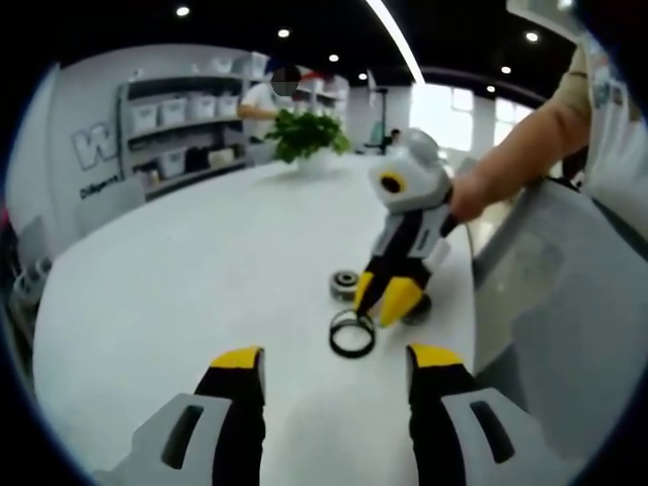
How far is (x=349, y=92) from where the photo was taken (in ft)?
13.144

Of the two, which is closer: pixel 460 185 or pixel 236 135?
pixel 460 185

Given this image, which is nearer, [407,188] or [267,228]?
[407,188]

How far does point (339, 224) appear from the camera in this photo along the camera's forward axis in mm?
437

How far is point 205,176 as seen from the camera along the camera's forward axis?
2.164 metres

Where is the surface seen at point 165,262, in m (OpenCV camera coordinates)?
(-0.305, 0.026, 0.310)

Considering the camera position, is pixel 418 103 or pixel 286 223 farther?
pixel 418 103

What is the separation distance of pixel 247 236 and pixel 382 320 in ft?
1.017

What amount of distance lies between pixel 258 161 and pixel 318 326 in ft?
4.593

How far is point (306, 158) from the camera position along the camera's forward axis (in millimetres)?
802

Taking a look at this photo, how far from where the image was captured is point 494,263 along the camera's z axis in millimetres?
277

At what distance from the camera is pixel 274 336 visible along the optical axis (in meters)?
0.201

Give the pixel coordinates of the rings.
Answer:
(352,334)

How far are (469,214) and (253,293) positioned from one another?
285mm

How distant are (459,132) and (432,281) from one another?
499.8 centimetres

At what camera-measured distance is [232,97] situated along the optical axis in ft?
5.630

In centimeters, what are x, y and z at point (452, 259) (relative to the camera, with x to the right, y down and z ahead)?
(20.2, 1.9, 32.1)

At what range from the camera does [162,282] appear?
0.859 feet
